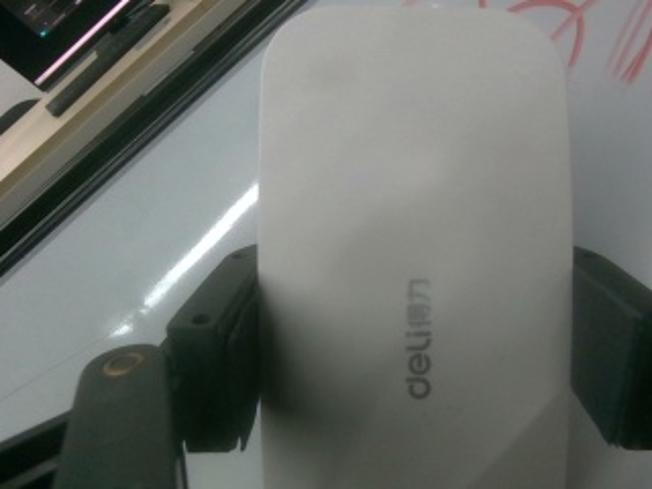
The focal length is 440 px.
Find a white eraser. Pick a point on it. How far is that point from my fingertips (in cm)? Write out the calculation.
Where the fingertips would meet: pixel (404, 274), depth ≈ 11.4 cm
White eraser: pixel (414, 253), depth ≈ 8.8 cm
Ahead = object depth - fingertip depth = 8.8 - 11.4 = -2.6 cm
Right of the fingertips ≈ 0.0 cm
Down from the fingertips ≈ -0.6 cm
Straight-line distance = √(ahead² + right² + down²) = √((-2.6)² + 0.0² + (-0.6)²) = 2.7 cm
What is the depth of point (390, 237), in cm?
8.8
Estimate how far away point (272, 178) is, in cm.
8.8
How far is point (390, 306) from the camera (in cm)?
8.7
